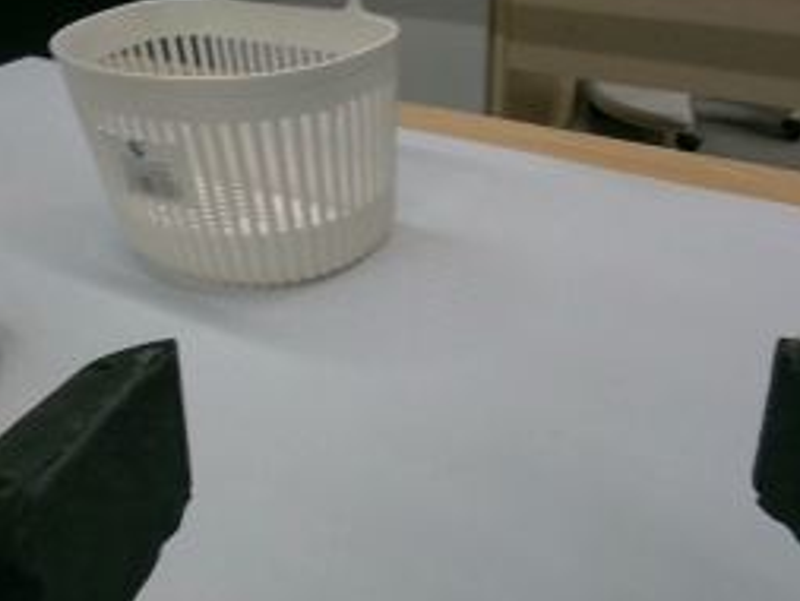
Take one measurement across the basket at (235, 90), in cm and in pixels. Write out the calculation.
Physical size ≈ 13.8 cm
Opposite edges: (104, 176), (392, 63)
Apparent size = sqrt((392 - 104)^2 + (176 - 63)^2) = 309 px
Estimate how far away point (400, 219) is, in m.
0.372
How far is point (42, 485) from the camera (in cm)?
6.2
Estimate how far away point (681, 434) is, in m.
0.243
